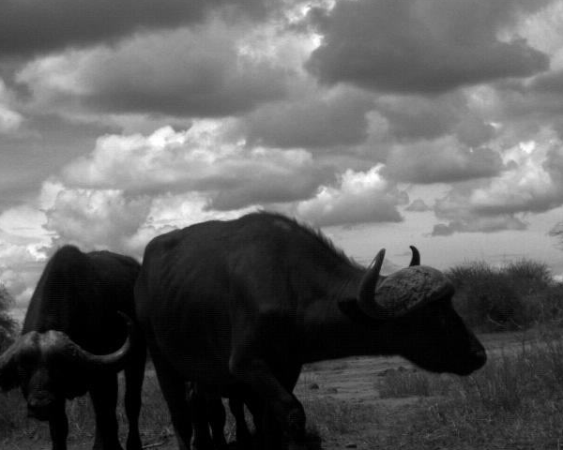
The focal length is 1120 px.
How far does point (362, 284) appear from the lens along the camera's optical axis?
7.90 metres

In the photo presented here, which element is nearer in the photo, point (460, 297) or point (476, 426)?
point (476, 426)

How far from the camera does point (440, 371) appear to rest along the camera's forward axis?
8.47 m

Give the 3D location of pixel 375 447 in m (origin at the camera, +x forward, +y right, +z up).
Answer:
(10.36, 0.87, -2.06)

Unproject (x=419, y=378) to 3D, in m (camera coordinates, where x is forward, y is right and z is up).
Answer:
(13.81, 1.70, -1.89)

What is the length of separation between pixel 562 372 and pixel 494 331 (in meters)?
8.54

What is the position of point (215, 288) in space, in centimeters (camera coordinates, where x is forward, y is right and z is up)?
(910, -54, -52)

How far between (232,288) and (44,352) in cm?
193

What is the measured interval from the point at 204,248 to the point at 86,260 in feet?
6.44

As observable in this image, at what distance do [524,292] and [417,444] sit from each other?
1081 cm

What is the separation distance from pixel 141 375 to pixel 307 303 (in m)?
3.64

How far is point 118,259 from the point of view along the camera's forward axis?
482 inches

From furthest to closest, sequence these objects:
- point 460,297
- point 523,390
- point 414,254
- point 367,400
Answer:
point 460,297
point 367,400
point 523,390
point 414,254

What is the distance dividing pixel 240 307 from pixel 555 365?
344 cm

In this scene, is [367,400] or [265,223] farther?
[367,400]

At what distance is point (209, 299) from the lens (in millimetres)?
9121

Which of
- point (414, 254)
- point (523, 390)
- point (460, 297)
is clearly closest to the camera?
point (414, 254)

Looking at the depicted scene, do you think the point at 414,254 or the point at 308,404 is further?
the point at 308,404

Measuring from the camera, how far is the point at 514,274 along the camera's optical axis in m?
21.0

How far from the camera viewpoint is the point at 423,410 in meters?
10.9

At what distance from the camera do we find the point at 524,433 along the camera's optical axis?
31.3 feet

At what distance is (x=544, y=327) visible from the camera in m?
12.3

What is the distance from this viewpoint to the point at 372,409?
1229 centimetres
